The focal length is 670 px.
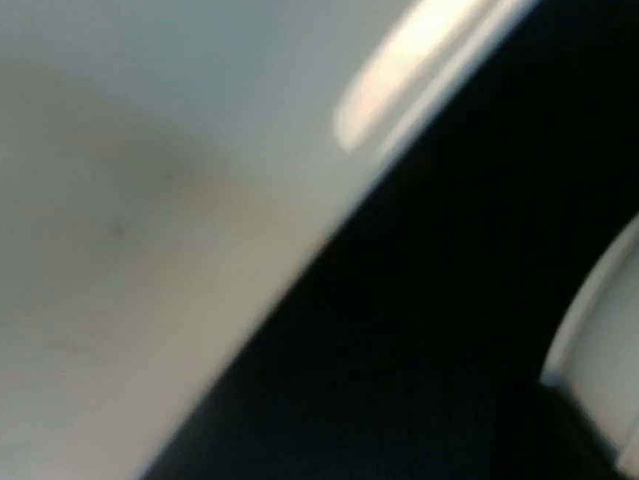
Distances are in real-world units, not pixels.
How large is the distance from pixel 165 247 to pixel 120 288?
12 millimetres

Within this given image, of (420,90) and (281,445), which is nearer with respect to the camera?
(420,90)

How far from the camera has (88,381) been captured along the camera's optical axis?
5.02 inches

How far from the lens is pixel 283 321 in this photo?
0.431ft

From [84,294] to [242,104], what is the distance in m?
0.04

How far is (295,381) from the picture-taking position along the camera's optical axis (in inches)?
5.48

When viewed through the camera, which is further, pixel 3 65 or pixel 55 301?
pixel 55 301

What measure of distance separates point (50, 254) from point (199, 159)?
0.096ft

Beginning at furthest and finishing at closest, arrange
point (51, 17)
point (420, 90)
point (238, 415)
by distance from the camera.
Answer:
point (238, 415) → point (420, 90) → point (51, 17)

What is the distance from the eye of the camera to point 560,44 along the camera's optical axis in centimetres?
11.6

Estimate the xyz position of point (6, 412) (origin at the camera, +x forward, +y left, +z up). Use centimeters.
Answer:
(12.6, 5.9, -3.3)

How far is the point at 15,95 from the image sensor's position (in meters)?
0.10

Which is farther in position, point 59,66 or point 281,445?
point 281,445

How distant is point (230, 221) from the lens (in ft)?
0.38

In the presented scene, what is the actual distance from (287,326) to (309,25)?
0.06m

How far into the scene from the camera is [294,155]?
11.2 cm

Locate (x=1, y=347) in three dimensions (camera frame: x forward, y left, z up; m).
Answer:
(0.118, 0.056, -0.019)

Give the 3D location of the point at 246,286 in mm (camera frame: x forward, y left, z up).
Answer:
(125, 14, -9)

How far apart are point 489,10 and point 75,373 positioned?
0.10 meters

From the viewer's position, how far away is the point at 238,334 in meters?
0.13

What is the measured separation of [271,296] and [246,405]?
2.7 cm

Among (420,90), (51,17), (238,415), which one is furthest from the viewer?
(238,415)

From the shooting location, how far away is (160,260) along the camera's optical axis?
0.12 meters
